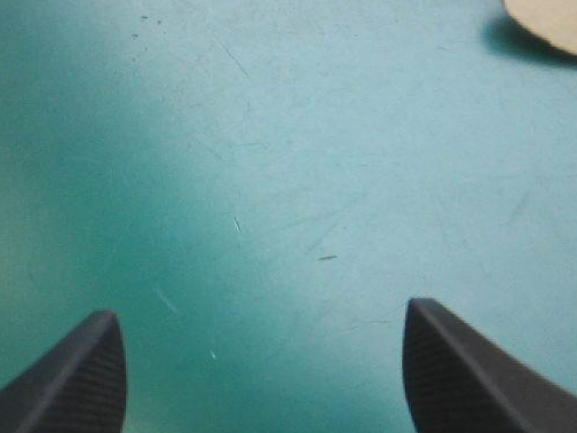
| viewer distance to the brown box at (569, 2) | 317 millimeters |
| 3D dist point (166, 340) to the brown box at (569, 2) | 282 millimeters |
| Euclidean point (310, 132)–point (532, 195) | 119 millimeters |
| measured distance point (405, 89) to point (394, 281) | 108 millimeters |
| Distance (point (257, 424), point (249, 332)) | 43 millimeters |
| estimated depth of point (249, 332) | 292 millimeters |
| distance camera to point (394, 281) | 293 millimeters |
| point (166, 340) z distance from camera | 294 millimeters |
